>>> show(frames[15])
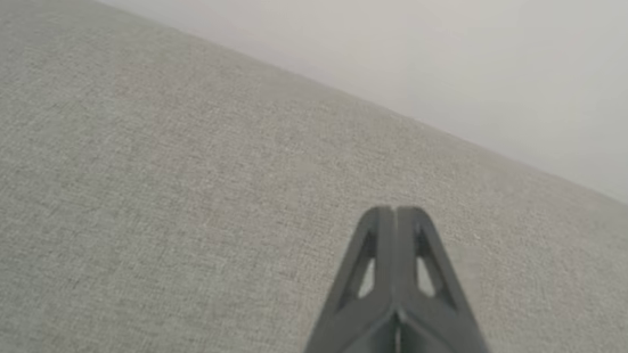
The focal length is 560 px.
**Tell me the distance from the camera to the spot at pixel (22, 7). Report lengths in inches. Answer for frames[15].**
17.3in

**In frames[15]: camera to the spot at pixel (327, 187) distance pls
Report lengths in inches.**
13.7in

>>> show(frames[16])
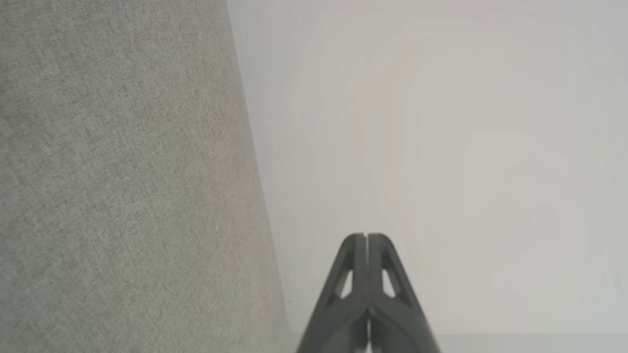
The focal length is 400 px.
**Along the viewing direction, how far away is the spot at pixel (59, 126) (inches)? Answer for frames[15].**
12.9in

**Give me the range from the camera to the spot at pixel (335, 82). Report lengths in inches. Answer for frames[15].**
25.5in

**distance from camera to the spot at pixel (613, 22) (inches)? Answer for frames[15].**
22.7in

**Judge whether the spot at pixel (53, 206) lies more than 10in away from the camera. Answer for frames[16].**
no

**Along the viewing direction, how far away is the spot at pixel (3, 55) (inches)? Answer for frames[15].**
14.7in

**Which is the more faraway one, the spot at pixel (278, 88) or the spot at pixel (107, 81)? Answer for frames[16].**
the spot at pixel (278, 88)

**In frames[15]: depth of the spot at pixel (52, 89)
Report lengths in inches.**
14.0in

